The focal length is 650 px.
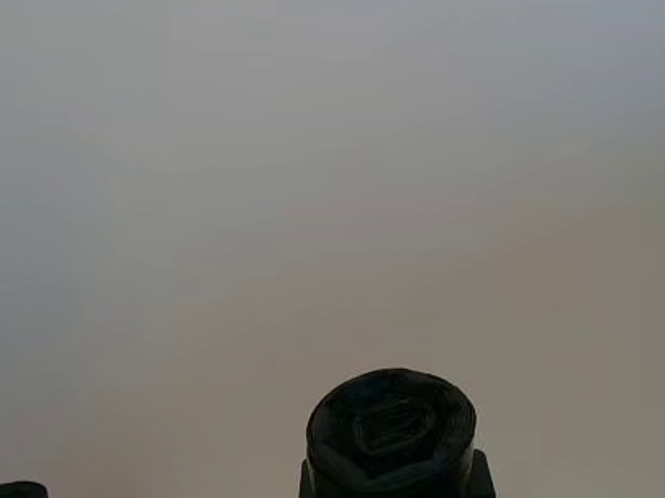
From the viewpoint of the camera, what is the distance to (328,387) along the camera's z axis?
0.478 m

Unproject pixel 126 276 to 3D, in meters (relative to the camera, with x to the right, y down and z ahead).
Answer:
(-0.147, 0.020, 0.476)

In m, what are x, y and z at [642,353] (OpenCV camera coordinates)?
(0.223, 0.075, 0.444)

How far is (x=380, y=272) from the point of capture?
1.485 ft

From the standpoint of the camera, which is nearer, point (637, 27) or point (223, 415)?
point (637, 27)

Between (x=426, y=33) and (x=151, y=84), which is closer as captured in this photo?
(x=426, y=33)

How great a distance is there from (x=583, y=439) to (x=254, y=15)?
37.9 centimetres

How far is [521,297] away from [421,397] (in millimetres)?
316

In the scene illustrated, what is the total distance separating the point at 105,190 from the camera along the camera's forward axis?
1.517ft

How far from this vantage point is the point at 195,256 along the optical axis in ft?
1.529

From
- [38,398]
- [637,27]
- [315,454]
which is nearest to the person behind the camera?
[315,454]

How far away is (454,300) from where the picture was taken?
0.451m

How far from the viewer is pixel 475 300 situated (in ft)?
1.474

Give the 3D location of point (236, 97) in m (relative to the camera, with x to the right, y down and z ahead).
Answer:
(-0.063, -0.100, 0.437)

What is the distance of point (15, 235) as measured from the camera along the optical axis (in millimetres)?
478

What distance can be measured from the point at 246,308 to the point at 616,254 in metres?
0.263

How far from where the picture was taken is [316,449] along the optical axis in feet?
0.458

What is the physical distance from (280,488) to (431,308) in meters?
0.190

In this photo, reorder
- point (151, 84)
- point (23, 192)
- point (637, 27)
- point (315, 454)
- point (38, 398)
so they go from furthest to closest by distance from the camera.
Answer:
1. point (38, 398)
2. point (23, 192)
3. point (151, 84)
4. point (637, 27)
5. point (315, 454)

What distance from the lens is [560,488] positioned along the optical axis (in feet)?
1.561

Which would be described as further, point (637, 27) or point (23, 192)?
point (23, 192)

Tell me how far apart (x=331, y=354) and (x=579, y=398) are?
0.185 metres

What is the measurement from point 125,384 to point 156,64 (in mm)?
235
